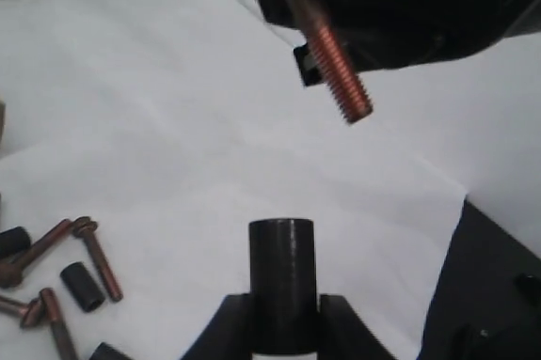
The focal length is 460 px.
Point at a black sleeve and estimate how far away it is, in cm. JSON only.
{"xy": [281, 269], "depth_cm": 11.9}
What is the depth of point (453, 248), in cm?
64.4
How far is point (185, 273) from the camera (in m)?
0.407
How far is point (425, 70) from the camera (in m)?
0.712
